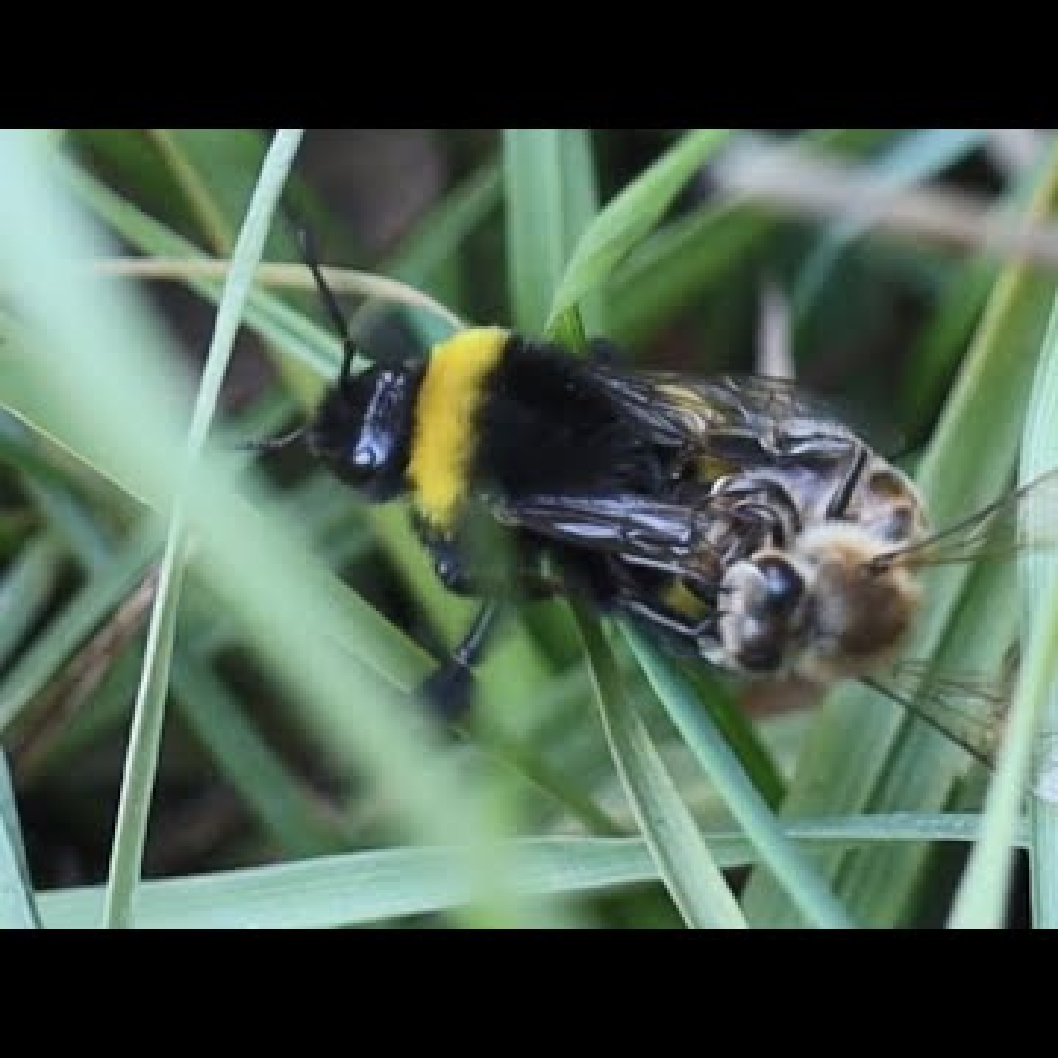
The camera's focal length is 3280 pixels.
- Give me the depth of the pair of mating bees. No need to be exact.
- 14 centimetres
